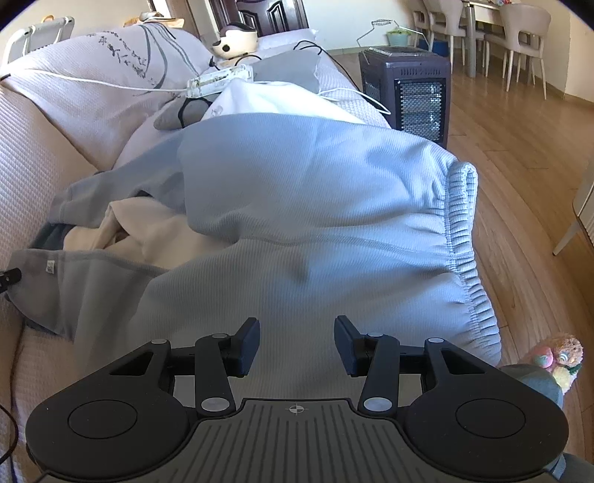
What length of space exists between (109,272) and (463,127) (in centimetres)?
148.9

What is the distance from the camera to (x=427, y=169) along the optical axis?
0.854ft

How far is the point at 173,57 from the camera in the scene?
918mm

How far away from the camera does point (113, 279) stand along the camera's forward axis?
244mm

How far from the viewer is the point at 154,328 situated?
199mm

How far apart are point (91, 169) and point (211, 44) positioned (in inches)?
49.22

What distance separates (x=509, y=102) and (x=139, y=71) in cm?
214.7

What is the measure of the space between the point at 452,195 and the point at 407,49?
0.796 meters

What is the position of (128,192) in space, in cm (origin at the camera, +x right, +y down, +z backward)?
(-25.3, -9.6, -34.9)

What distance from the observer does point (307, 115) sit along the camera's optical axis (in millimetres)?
313

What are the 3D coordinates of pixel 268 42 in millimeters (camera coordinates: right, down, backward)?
(-179, -1283, -1295)

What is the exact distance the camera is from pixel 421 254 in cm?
22.2

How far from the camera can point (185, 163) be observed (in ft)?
0.987

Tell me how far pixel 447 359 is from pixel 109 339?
289mm

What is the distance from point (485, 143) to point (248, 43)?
1338mm

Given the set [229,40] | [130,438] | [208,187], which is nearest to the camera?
[130,438]

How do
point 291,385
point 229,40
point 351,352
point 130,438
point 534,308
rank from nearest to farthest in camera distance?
point 130,438, point 351,352, point 291,385, point 534,308, point 229,40

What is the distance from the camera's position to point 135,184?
35.1 cm

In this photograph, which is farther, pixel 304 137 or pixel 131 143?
pixel 131 143

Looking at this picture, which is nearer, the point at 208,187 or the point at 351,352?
the point at 351,352

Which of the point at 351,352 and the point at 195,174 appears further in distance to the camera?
the point at 195,174

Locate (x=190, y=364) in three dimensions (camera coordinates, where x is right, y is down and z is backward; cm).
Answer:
(-3.5, 3.5, -8.1)

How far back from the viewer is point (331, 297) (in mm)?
188
